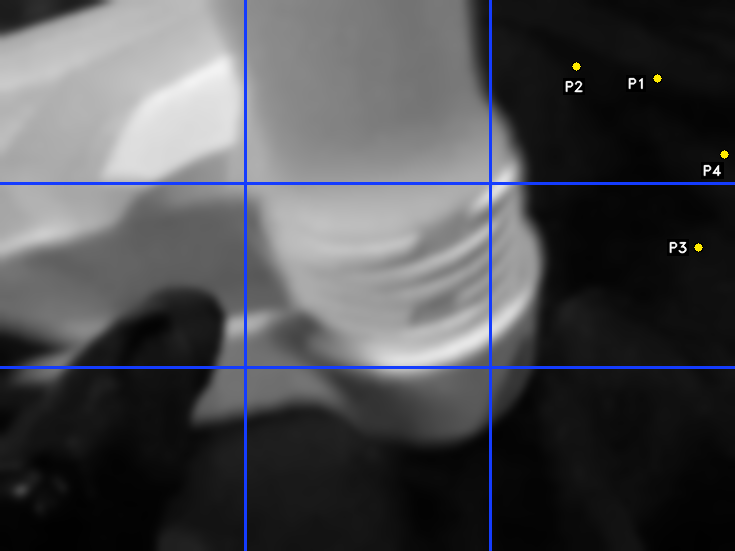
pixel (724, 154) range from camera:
19 cm
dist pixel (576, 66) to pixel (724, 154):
9 cm
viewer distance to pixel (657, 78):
23 cm
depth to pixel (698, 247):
16 cm
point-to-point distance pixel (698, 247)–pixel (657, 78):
11 cm
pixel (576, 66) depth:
26 cm
